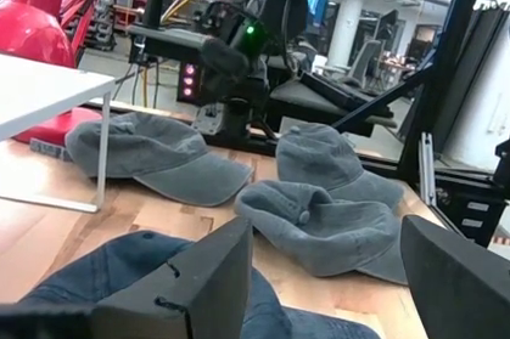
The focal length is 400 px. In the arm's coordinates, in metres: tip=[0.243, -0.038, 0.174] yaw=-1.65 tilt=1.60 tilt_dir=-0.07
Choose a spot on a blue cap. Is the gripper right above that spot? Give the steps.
Blue cap: at (263, 322)
Spot straight below the gripper: below the image
Offset right in the image ≈ 0.001 m
Offset up in the image ≈ 0.126 m
Image right, in the arm's axes = (cos(yaw), sin(yaw)) = (cos(-1.65), sin(-1.65)) = (-0.079, -0.997)
Image up, in the arm's axes = (-sin(yaw), cos(yaw)) = (0.997, -0.079)
Move = offset right × image right + offset up × image up = 0.001 × (-0.079, -0.997) + 0.126 × (0.997, -0.079) = (0.126, -0.011) m
New position = tip + move = (0.243, -0.038) + (0.126, -0.011) = (0.369, -0.049) m
Length of the move = √(0.126² + (-0.011)²) = 0.126 m
Lined up (within 0.02 m)? 0.126 ≥ 0.02, so no
